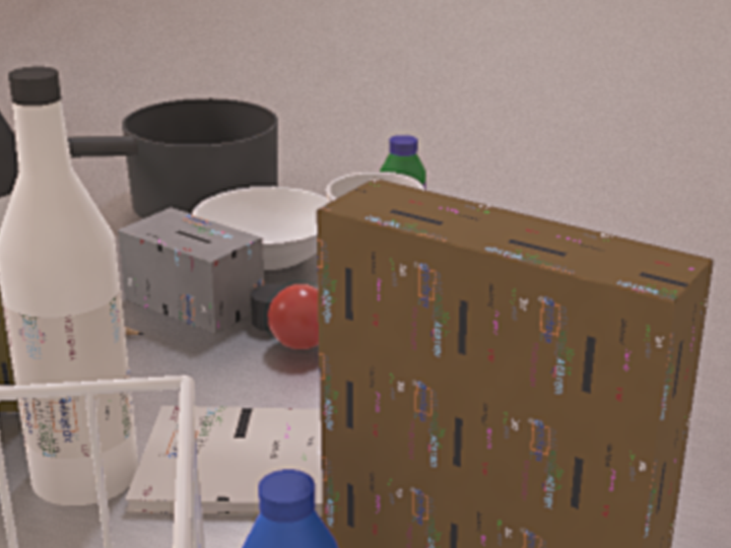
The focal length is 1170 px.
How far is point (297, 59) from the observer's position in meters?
1.900

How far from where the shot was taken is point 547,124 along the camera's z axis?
63.51 inches

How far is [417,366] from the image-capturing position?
619 millimetres

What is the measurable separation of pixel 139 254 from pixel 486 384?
22.33 inches

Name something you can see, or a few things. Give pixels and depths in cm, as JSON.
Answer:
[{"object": "bottle", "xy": [61, 305], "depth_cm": 77.0}, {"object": "box", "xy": [191, 268], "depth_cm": 105.3}]

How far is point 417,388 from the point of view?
0.624 m

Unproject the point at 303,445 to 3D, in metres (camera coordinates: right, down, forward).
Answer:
(-0.046, 0.129, 0.885)

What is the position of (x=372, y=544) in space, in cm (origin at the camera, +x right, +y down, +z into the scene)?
(0.4, 16.0, 68.9)

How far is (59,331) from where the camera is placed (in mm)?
778

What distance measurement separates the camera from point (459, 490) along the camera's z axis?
63.4cm

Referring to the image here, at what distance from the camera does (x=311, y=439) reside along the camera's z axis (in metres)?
0.892

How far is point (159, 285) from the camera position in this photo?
1.089m
